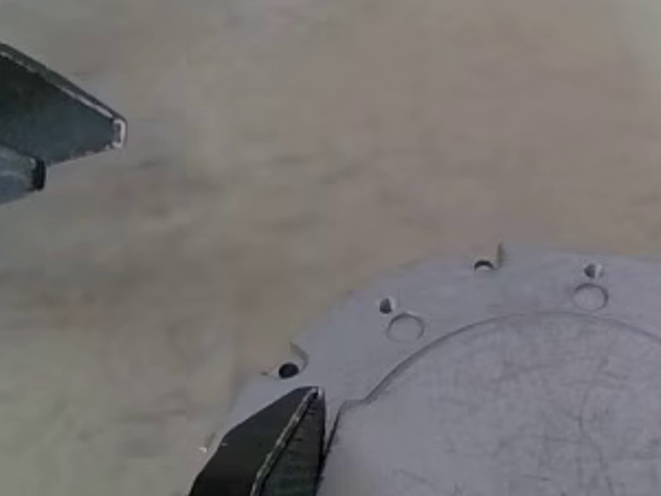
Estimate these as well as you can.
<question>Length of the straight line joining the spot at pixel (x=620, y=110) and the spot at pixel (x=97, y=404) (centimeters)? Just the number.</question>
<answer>10.6</answer>
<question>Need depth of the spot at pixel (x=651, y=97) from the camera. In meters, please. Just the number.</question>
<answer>0.160</answer>
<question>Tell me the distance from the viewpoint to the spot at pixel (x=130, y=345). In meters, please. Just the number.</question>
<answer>0.142</answer>
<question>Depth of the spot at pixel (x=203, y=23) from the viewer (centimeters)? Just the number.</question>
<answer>20.2</answer>
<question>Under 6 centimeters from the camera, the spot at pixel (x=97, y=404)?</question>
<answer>No.</answer>
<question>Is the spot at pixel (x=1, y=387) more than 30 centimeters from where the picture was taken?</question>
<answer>No.</answer>
